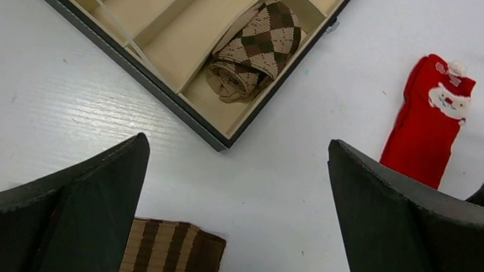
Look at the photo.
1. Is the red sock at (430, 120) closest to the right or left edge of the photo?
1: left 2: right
2
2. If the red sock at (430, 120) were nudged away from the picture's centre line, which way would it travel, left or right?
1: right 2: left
1
